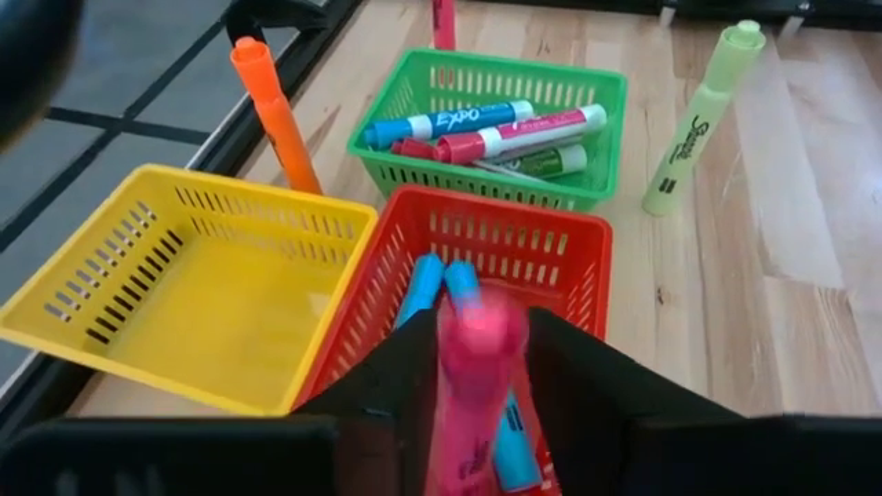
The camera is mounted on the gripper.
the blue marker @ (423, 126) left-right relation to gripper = left
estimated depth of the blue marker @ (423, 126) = 27.2cm
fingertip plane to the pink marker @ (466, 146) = 15.8cm
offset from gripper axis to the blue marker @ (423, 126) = left 2.3cm, then up 3.5cm
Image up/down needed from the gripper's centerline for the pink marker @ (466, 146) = up
